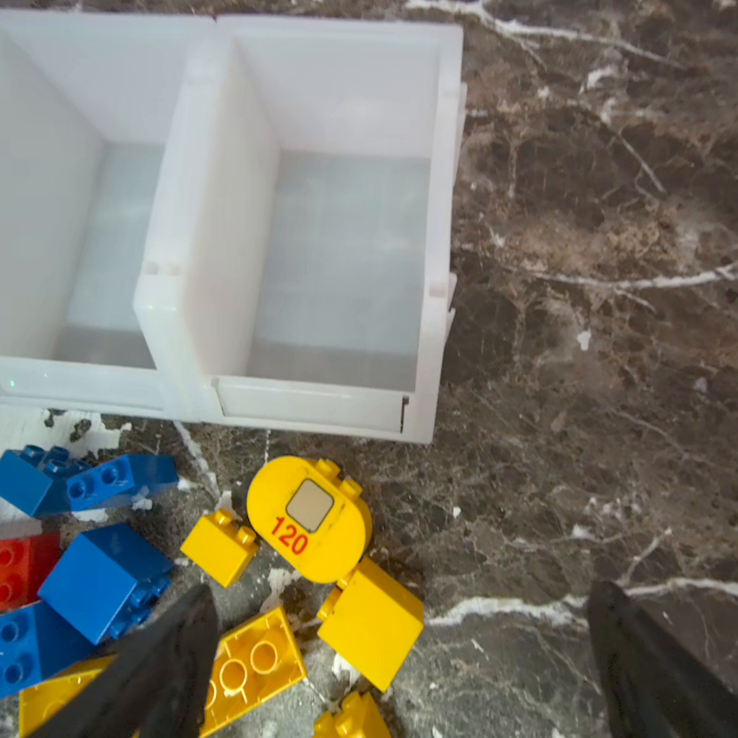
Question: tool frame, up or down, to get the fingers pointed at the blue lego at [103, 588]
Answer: Down.

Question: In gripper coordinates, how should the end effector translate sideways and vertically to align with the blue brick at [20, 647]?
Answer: 17.2 cm left and 10.0 cm down.

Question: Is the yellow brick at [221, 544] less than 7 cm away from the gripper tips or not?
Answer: No.

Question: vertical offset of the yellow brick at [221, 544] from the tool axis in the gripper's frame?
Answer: 8.6 cm down.

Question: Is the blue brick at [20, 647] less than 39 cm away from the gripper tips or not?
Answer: Yes.

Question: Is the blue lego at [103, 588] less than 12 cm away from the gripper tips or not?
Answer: No.

